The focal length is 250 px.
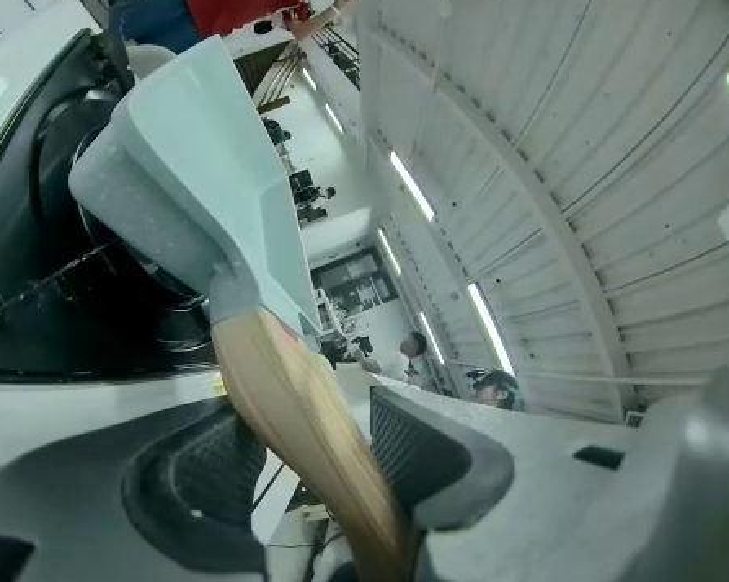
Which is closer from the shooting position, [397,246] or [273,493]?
[273,493]

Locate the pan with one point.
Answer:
[194, 170]

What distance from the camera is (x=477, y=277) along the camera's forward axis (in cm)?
343.8

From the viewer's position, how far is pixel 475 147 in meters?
2.349

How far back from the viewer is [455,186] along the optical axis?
9.914 feet

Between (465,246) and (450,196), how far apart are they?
73.0cm

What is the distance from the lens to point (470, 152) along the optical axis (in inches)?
96.79

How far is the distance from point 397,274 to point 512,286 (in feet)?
7.506

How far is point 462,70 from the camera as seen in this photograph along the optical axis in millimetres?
1875

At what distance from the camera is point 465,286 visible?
3685 millimetres

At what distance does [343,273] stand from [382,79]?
3.451m

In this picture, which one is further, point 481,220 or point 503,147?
point 481,220

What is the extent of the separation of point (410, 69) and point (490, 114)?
3.692 ft

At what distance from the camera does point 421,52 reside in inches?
84.35

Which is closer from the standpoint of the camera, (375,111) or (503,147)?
(503,147)

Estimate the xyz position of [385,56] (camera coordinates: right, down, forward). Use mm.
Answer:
(462, -3265, 2655)

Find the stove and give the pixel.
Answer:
(35, 268)

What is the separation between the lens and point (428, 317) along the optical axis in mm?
4761

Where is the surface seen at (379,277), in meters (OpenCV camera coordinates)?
(0.286, -0.248, 4.764)
